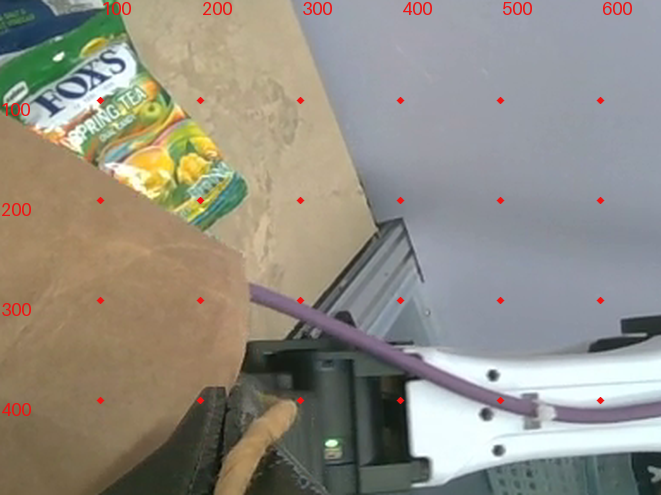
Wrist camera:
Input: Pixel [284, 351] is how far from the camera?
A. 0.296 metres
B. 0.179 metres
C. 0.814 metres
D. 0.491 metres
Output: A. 0.296 metres
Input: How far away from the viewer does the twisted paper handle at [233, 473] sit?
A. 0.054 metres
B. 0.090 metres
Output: B. 0.090 metres
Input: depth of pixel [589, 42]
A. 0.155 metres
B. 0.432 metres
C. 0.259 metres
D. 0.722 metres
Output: D. 0.722 metres
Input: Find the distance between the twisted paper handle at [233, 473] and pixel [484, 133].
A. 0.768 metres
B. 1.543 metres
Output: A. 0.768 metres
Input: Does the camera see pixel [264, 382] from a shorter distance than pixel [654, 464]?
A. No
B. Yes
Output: B. Yes
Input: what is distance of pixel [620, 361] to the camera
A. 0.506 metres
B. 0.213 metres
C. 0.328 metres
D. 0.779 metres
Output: C. 0.328 metres
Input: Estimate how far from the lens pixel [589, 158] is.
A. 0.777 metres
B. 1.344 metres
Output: A. 0.777 metres
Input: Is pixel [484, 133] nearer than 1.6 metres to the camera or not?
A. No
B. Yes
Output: B. Yes
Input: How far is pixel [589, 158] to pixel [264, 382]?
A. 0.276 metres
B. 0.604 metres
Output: B. 0.604 metres
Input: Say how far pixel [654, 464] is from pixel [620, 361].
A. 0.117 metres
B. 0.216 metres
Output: A. 0.117 metres
